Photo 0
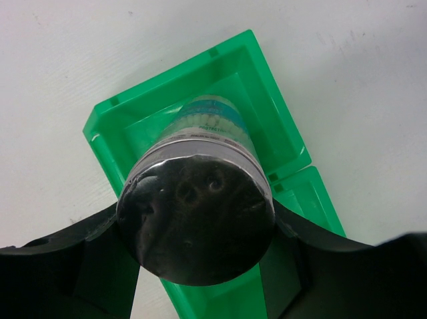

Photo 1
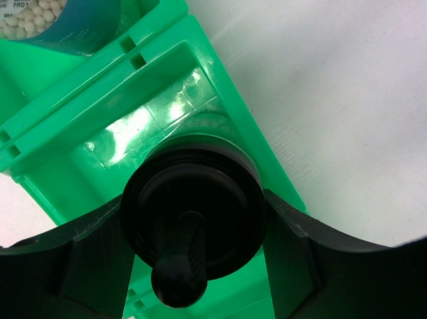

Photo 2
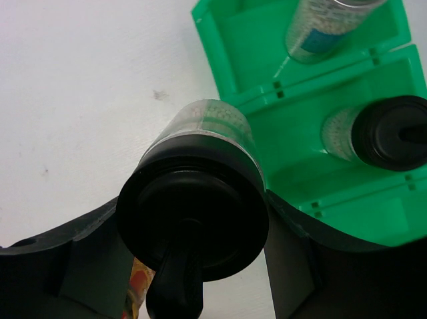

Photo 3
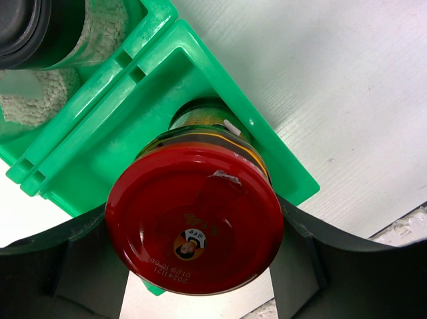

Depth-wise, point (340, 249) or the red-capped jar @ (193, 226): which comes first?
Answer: Point (340, 249)
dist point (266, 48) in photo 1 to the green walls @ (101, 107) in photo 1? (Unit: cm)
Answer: 12.6 cm
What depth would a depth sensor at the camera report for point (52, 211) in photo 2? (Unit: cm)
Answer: 36.6 cm
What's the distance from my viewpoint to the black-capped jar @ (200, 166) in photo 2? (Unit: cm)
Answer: 9.5 cm
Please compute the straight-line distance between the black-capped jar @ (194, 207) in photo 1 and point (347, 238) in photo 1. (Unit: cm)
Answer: 5.3 cm
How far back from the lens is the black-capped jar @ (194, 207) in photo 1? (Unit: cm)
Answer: 10.1 cm
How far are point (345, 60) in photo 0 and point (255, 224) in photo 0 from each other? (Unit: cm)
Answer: 26.3 cm
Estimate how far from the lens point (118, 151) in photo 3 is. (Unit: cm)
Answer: 22.9 cm
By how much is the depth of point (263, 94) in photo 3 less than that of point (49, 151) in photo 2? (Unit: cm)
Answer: 14.9 cm
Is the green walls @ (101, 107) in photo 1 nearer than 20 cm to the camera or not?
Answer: Yes
